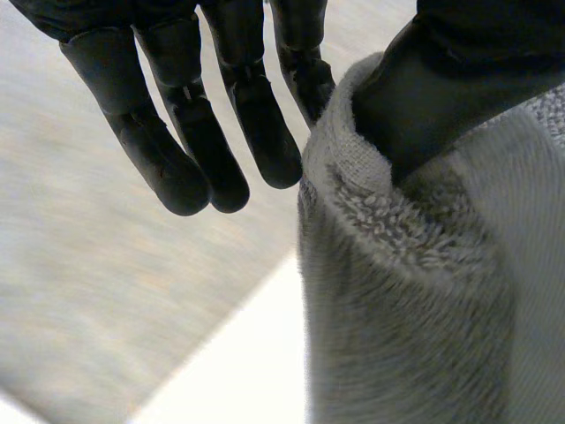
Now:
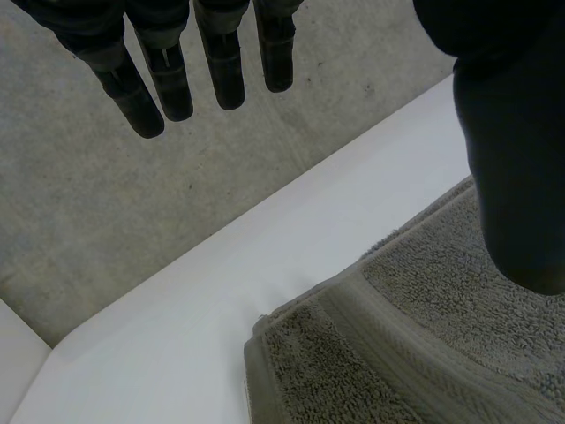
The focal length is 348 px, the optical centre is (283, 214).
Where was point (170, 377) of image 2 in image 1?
out of view
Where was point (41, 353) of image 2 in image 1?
out of view
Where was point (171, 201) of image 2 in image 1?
[207, 280]
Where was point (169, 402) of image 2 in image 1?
out of view
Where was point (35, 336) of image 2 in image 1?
out of view
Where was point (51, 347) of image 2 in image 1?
out of view
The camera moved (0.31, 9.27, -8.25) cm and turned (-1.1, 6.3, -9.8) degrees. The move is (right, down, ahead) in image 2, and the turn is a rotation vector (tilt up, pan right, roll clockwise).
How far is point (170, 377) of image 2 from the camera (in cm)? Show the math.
Same point in image 1: out of view, so can't triangulate
Estimated depth ≈ 34.8 cm
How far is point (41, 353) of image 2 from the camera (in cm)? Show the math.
Same point in image 1: out of view, so can't triangulate
Estimated depth ≈ 56.3 cm
